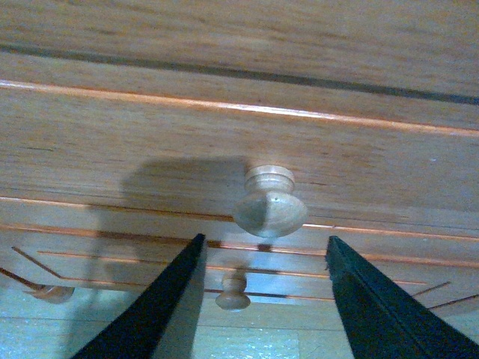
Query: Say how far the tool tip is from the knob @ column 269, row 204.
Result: 0.019 meters
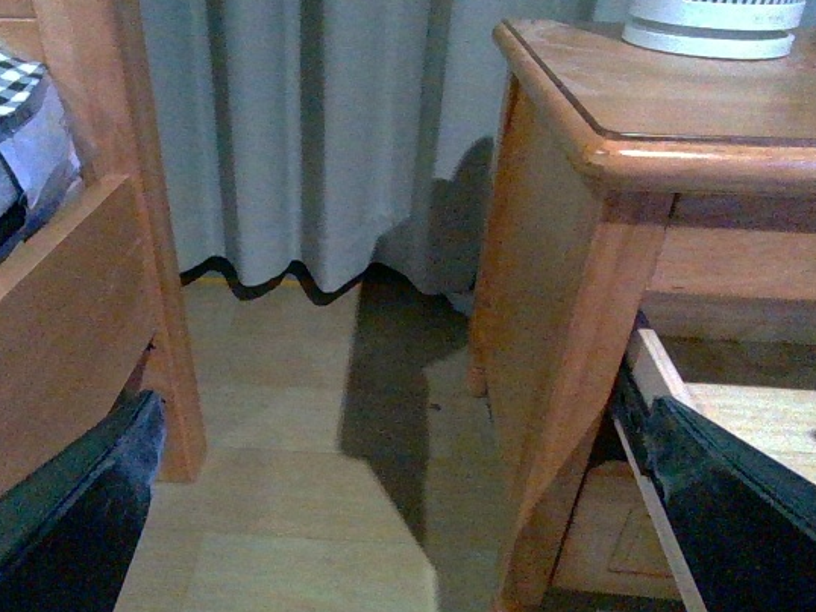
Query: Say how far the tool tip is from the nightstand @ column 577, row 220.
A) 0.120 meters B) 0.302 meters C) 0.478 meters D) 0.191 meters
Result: B)
